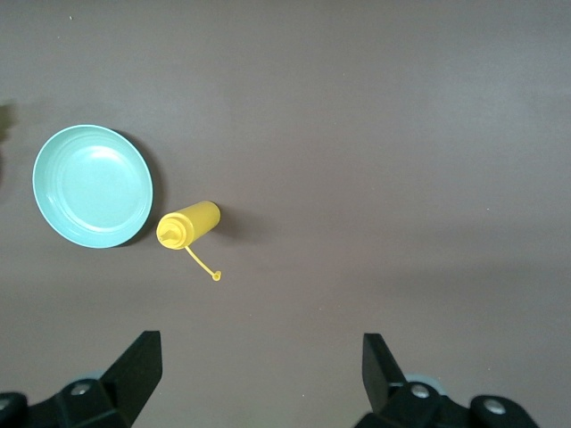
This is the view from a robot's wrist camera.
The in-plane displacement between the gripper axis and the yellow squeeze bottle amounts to 11.4cm to the left and 1.7cm up.
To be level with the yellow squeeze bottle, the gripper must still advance 27.0cm.
